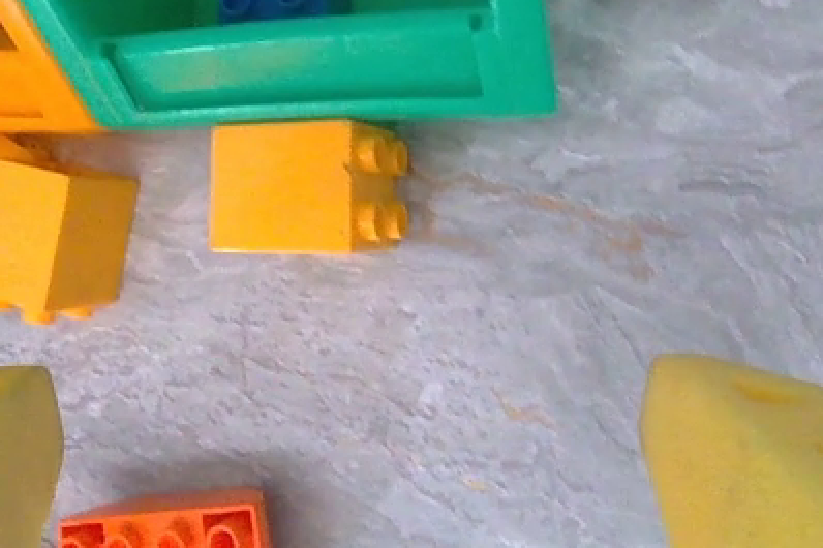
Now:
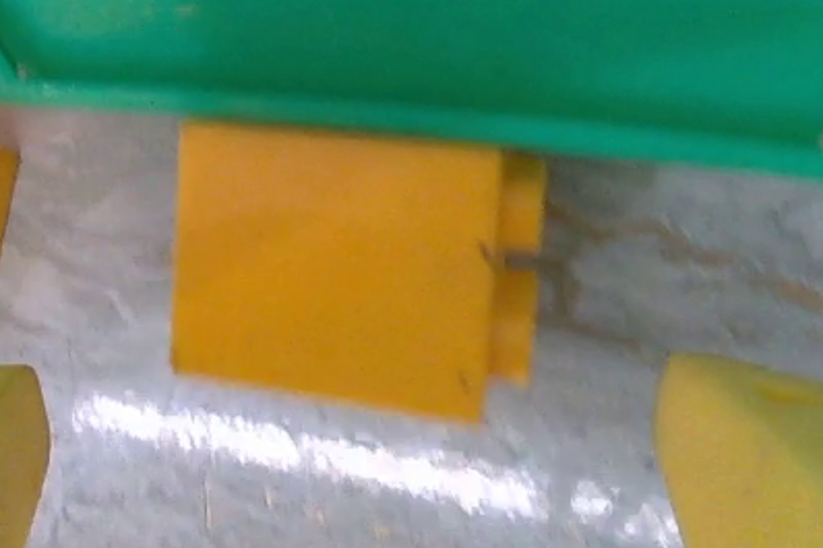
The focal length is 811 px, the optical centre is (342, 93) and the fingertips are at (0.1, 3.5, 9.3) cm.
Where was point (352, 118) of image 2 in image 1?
[285, 111]
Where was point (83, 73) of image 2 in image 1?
[168, 105]
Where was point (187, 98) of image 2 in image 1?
[214, 113]
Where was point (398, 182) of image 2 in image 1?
[307, 139]
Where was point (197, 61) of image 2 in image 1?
[217, 92]
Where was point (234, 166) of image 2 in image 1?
[237, 144]
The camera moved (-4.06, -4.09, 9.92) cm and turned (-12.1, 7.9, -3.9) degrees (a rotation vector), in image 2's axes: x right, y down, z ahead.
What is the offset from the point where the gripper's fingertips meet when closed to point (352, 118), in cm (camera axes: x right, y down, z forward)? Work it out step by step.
In image 1: (285, 111)
Lens distortion: small
Corrected for the turn = (285, 111) rotated by (12.1, -7.9, 3.9) degrees = (173, -72)
Parallax in y = -72 - 118 = -190 px
Pixels from centre = -72 - 93 = -165 px
Depth = (focal length × move down - pixels from centre × move ahead) / parallax = (811 × (-4.09) - (-165) × 9.92) / (-190) = (-3316.99 - (-1636.8)) / (-190) = -1680.19 / (-190) = 8.8 cm
Right of the camera = (x - centre x) × depth / focal length = (352 - 342) × 8.8 / 811 = 0.1 cm
Down from the camera = (y - centre y) × depth / focal length = (118 - 93) × 8.8 / 811 = 0.3 cm
Offset = (right, down, depth) - fingertips = (0.1, 0.3, 8.8) - (0.1, 3.5, 9.3) = (0.0, -3.2, -0.5) cm
If I closed now, would that point be between the fingertips? no
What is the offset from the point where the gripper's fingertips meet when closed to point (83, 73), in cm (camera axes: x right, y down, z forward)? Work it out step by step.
In image 1: (168, 105)
Lens distortion: small
Corrected for the turn = (168, 105) rotated by (12.1, -7.9, 3.9) degrees = (47, -88)
Parallax in y = -88 - 73 = -161 px
Pixels from centre = -88 - 93 = -181 px
Depth = (focal length × move down - pixels from centre × move ahead) / parallax = (811 × (-4.09) - (-181) × 9.92) / (-161) = (-3316.99 - (-1795.52)) / (-161) = -1521.47 / (-161) = 9.5 cm
Right of the camera = (x - centre x) × depth / focal length = (83 - 342) × 9.5 / 811 = -3.0 cm
Down from the camera = (y - centre y) × depth / focal length = (73 - 93) × 9.5 / 811 = -0.2 cm
Offset = (right, down, depth) - fingertips = (-3.0, -0.2, 9.5) - (0.1, 3.5, 9.3) = (-3.1, -3.7, 0.2) cm
If I closed now, would that point be between the fingertips? no
